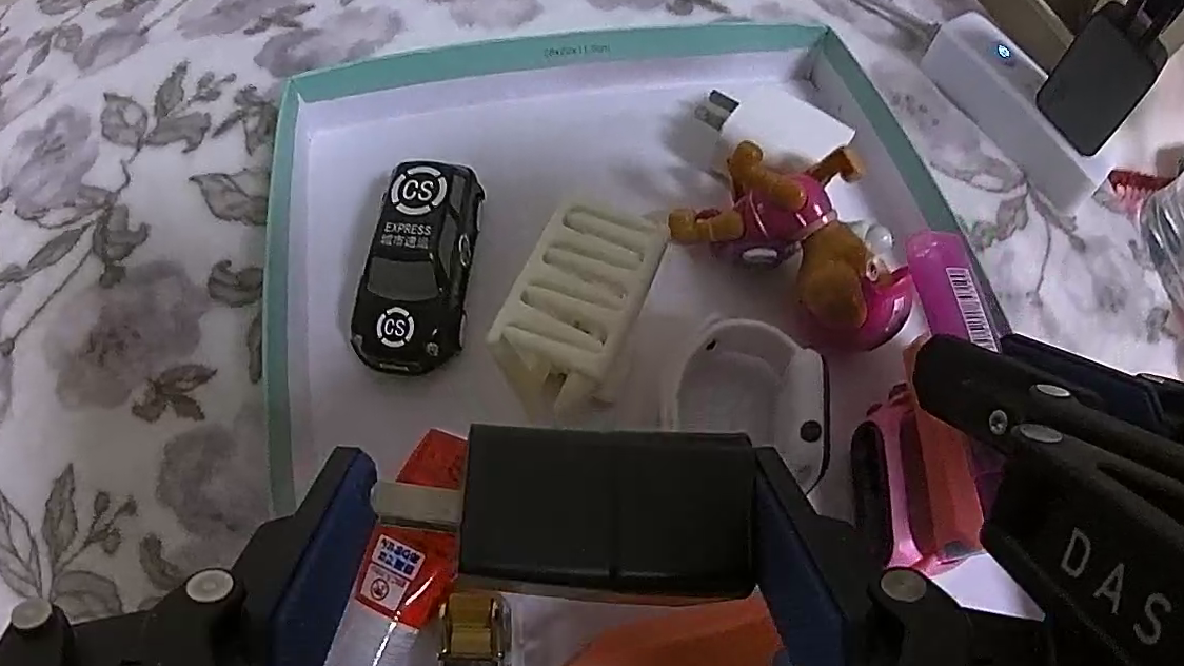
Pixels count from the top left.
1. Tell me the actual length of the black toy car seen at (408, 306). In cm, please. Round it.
7
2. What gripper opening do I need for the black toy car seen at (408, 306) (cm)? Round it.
3
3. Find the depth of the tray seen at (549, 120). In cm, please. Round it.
25
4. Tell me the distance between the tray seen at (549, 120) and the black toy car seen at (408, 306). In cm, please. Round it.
11
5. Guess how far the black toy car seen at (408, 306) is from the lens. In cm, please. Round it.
19
